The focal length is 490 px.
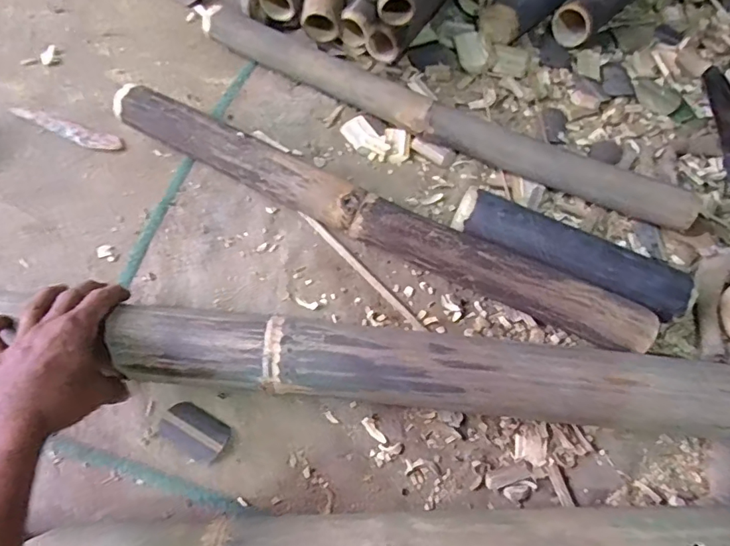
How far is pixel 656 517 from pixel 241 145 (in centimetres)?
54.6

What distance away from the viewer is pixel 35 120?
0.634 meters

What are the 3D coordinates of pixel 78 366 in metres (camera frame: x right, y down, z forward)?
(-0.234, 0.076, 0.401)

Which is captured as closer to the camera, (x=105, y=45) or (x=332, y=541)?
(x=332, y=541)

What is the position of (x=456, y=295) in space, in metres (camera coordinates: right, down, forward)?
(0.105, 0.026, 0.566)

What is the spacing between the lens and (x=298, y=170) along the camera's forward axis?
55.2cm

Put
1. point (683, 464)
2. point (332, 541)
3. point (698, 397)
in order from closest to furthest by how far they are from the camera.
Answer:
point (332, 541) → point (698, 397) → point (683, 464)

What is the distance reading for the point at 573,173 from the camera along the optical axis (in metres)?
0.584

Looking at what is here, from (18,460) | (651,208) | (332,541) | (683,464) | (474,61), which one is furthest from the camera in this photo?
(474,61)

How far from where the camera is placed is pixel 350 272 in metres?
0.571

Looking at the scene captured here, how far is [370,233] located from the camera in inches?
21.23

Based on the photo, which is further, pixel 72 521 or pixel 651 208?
pixel 651 208

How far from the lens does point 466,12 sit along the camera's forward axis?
2.407ft

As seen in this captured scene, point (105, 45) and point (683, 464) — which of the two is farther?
point (105, 45)

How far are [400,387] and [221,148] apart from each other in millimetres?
335

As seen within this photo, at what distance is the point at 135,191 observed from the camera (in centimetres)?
60.3

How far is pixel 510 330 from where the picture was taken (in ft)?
1.803

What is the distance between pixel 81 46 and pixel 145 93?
0.199m

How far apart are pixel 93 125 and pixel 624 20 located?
76.1 cm

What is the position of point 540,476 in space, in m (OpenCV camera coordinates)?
(0.174, 0.202, 0.488)

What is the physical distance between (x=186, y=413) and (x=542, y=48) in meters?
0.679

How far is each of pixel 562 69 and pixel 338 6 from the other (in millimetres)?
330

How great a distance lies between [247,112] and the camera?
0.657 m
